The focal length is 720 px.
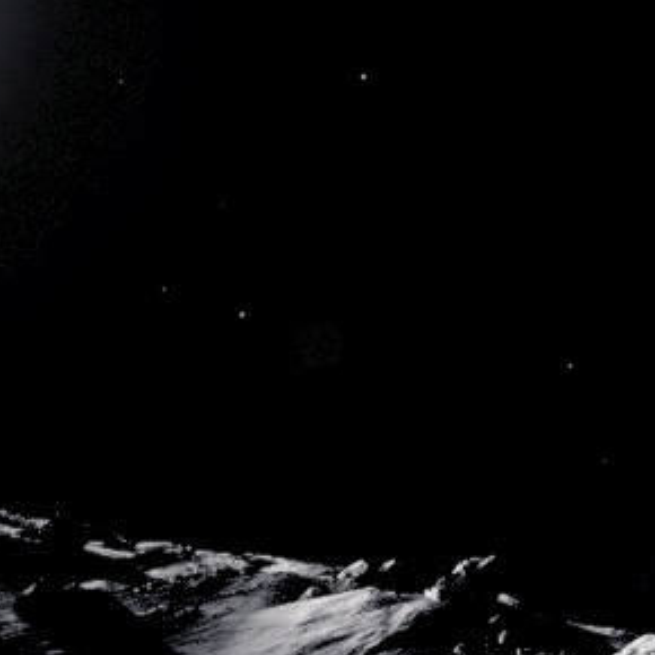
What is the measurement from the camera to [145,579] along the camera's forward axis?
50.6 meters

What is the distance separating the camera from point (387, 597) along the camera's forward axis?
39964 millimetres

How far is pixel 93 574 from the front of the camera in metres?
54.1

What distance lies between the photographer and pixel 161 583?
47.7 meters

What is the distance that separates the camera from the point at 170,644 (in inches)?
1488

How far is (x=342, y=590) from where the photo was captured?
1704 inches

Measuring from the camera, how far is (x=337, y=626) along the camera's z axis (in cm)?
3626
